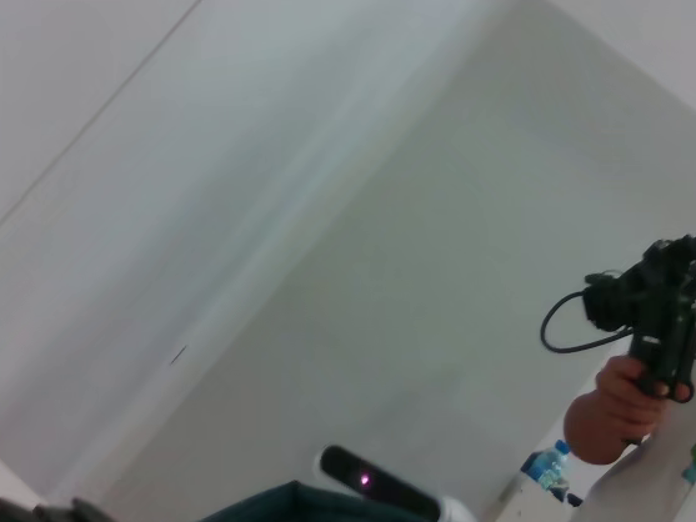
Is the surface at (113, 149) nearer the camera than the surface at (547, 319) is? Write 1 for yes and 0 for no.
1
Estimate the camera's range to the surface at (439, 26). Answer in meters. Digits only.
1.31
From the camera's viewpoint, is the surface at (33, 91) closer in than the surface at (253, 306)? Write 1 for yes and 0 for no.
1
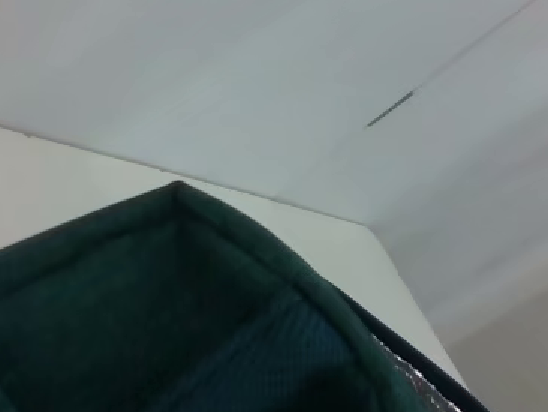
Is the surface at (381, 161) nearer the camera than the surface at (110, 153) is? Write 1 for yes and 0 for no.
0
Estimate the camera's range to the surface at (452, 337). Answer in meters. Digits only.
1.72
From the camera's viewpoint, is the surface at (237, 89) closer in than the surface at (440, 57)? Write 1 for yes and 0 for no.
1
